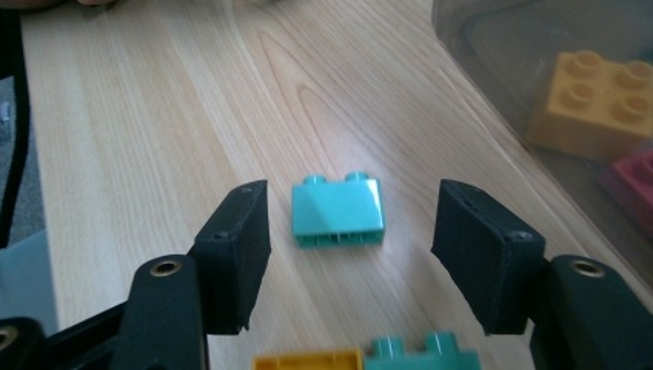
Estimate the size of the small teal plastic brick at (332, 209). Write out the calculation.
Physical size ≈ 3.1 cm
Opposite edges: (294, 211), (383, 208)
Apparent size = √((383 - 294)² + (211 - 208)²) = 89 px
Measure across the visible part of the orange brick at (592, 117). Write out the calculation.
Physical size ≈ 3.5 cm
Opposite edges: (585, 156), (604, 61)
Apparent size = √((604 - 585)² + (156 - 61)²) = 97 px
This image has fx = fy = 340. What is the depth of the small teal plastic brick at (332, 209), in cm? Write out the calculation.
Distance from the camera = focal length · physical size / apparent size = 340 · 3.1 / 89 = 11.8 cm
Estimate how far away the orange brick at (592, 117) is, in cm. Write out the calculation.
Distance from the camera = focal length · physical size / apparent size = 340 · 3.5 / 97 = 12.3 cm
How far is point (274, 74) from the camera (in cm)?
16.9
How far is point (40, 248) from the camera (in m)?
0.232
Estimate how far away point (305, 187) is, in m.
0.120
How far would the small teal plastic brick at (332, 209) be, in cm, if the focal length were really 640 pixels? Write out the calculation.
Distance from the camera = focal length · physical size / apparent size = 640 · 3.1 / 89 = 22.3 cm
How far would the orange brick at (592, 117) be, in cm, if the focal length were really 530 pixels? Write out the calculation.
Distance from the camera = focal length · physical size / apparent size = 530 · 3.5 / 97 = 19.1 cm
